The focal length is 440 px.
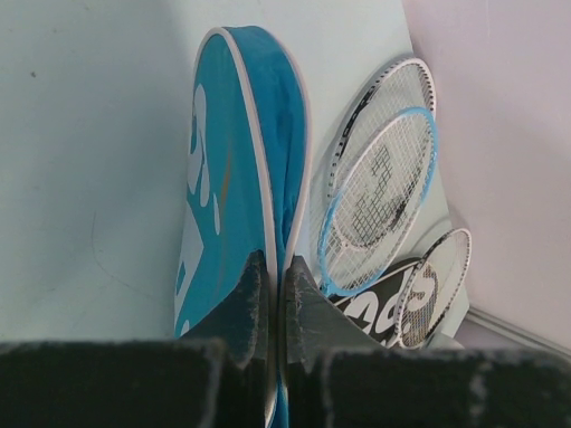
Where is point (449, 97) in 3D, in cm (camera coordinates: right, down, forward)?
(20.8, -14.7, 54.9)

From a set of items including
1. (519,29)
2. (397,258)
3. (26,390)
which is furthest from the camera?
(397,258)

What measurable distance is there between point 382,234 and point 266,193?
425 mm

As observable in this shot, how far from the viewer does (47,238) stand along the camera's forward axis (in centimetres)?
26.9

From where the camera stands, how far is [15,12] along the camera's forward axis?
0.222 metres

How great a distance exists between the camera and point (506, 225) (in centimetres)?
68.9

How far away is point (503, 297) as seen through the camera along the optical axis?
2.917 feet

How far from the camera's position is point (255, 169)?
0.142 metres

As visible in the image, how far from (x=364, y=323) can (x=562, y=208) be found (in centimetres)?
30.9

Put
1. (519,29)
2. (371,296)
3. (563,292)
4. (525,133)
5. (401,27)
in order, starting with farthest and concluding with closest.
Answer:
(563,292) → (371,296) → (525,133) → (401,27) → (519,29)

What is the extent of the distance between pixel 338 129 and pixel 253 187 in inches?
12.66

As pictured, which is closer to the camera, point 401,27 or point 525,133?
point 401,27

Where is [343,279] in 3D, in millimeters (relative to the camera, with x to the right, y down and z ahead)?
(68, 77, 513)

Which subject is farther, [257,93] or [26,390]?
[257,93]

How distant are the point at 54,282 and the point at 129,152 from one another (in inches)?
3.82

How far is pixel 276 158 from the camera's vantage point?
14.1cm

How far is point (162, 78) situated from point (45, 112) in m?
0.078

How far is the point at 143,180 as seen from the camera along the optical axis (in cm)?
30.5

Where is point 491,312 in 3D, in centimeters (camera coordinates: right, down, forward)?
(46.7, 22.3, 98.7)

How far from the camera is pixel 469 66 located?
494mm

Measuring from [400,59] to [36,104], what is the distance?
0.389 metres

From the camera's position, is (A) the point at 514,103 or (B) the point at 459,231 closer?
(A) the point at 514,103

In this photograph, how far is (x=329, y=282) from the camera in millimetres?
494
